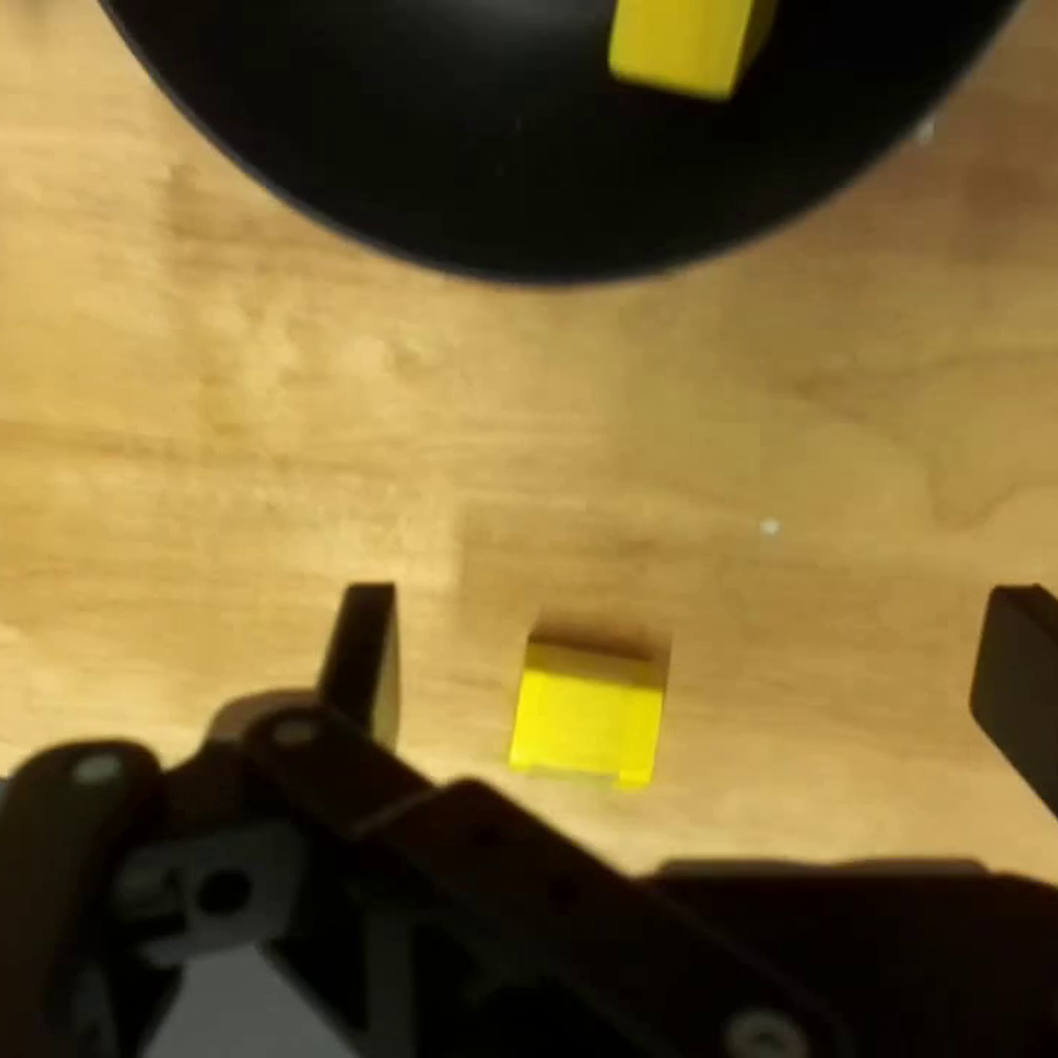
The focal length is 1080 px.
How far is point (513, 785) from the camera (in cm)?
36.6
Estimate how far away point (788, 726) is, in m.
0.337
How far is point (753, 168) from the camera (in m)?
0.203
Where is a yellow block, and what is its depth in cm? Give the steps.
Location: (589, 707)
Opposite edges: (517, 703), (659, 727)
Span in the image = √((659 - 517)² + (727 - 703)²) = 144 px
True span ≈ 4.0 cm
Depth = focal length · true span / span in the image = 1080 · 4.0 / 144 = 30.0 cm
